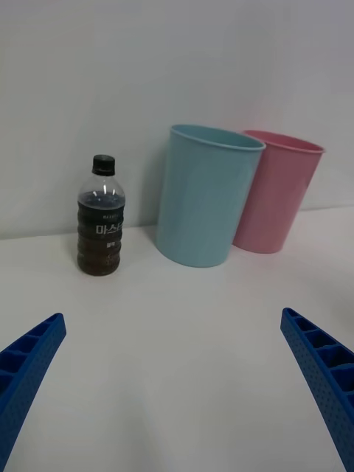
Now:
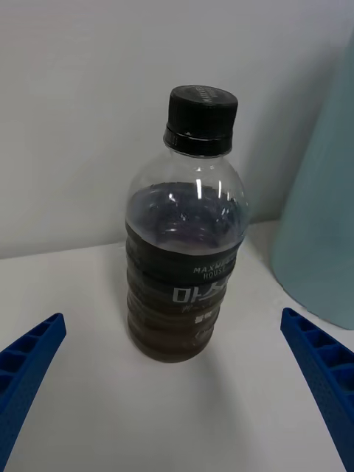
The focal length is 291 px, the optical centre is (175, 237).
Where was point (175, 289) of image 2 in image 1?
[97, 226]
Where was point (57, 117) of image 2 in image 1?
[43, 165]
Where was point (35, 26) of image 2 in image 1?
[38, 128]
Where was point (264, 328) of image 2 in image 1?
[146, 265]
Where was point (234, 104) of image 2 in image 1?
[113, 160]
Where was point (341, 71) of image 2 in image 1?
[167, 149]
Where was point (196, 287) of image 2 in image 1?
[105, 225]
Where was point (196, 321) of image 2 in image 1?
[107, 246]
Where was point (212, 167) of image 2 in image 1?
[108, 180]
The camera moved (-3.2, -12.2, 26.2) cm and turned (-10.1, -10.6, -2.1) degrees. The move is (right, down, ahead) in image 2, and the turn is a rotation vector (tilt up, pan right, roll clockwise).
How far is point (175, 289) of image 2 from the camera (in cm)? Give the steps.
Match in image 1: (97, 226)
Lens distortion: small
Without the rotation = (97, 226) rotated by (10.1, 10.6, 2.1) degrees = (153, 173)
Disparity in y = 173 - 289 = -116 px
Pixels from centre = 173 - 237 = -64 px
Depth = (focal length × move down - pixels from centre × move ahead) / disparity = (291 × (-12.2) - (-64) × 26.2) / (-116) = (-3550.2 - (-1676.8)) / (-116) = -1873.4 / (-116) = 16.2 cm
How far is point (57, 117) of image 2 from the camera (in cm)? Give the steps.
Match in image 1: (43, 165)
Lens distortion: small
Without the rotation = (43, 165) rotated by (10.1, 10.6, 2.1) degrees = (101, 110)
Disparity in x = 101 - 57 = 44 px
Pixels from centre = 101 - 175 = -74 px
Depth = (focal length × move right - pixels from centre × move ahead) / disparity = (291 × (-3.2) - (-74) × 26.2) / 44 = (-931.2 - (-1938.8)) / 44 = 1007.6 / 44 = 22.9 cm
